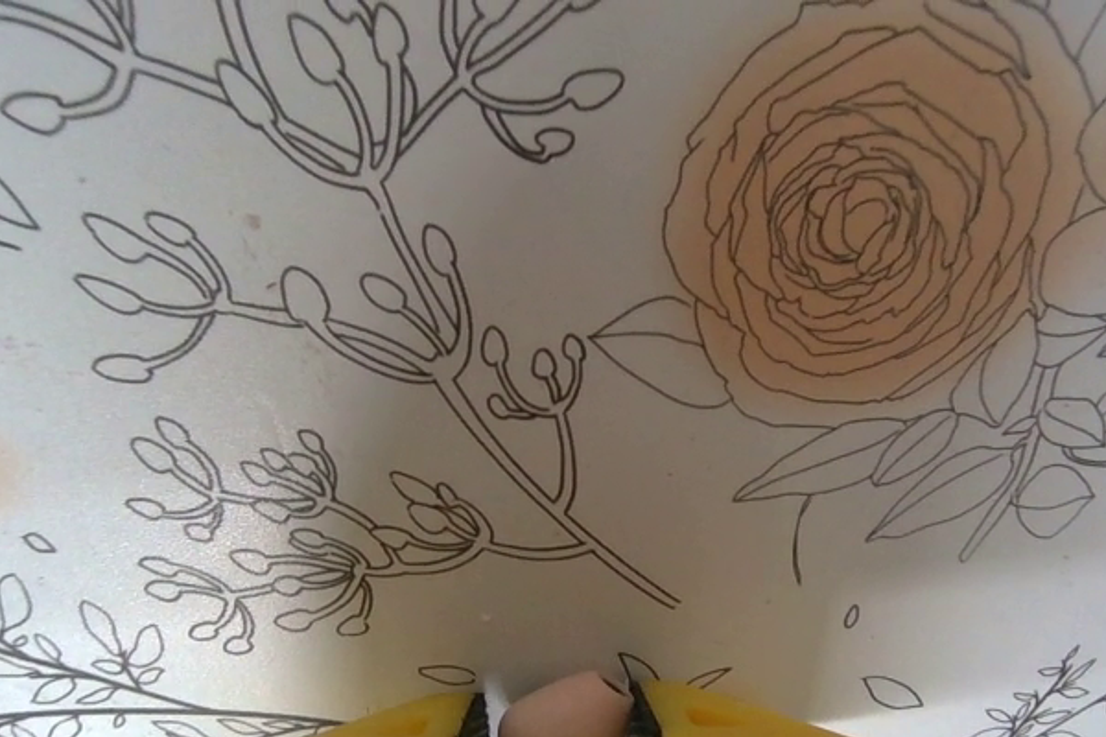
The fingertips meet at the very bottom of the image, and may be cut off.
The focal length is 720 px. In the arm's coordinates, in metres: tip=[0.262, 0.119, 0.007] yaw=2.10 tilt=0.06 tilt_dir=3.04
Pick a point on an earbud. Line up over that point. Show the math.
Earbud: pixel (561, 736)
Where the gripper would land: (556, 715)
Gap right in the picture ≈ 0.000 m
Gap up in the picture ≈ 0.002 m
Picture right, in the arm's axes = (cos(yaw), sin(yaw)) = (cos(2.10), sin(2.10)) = (-0.505, 0.863)
Picture up, in the arm's axes = (-sin(yaw), cos(yaw)) = (-0.863, -0.505)
Move = gap right × picture right + gap up × picture up = 0.000 × (-0.505, 0.863) + 0.002 × (-0.863, -0.505) = (-0.002, -0.001) m
Goal = tip + move = (0.262, 0.119) + (-0.002, -0.001) = (0.260, 0.118) m
Length of the move = √((-0.002)² + (-0.001)²) = 0.002 m
Lined up before moving (within 0.02 m)? 0.002 < 0.02, so yes
